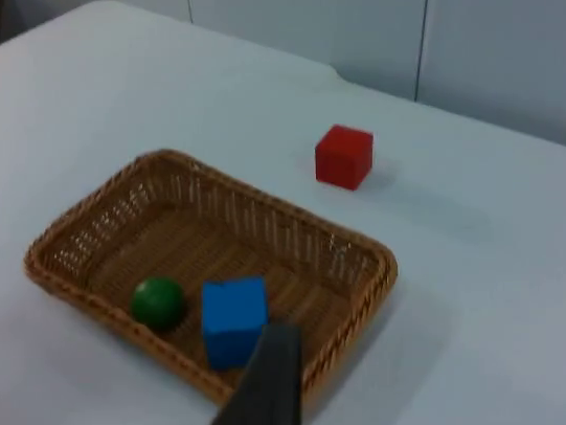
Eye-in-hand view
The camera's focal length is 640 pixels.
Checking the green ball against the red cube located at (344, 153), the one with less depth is the green ball.
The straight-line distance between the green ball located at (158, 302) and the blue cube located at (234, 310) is 7.6 cm.
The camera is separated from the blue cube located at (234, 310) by 48.9 cm.
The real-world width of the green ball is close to 4.4 cm.
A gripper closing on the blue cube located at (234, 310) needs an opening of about 4.8 cm.
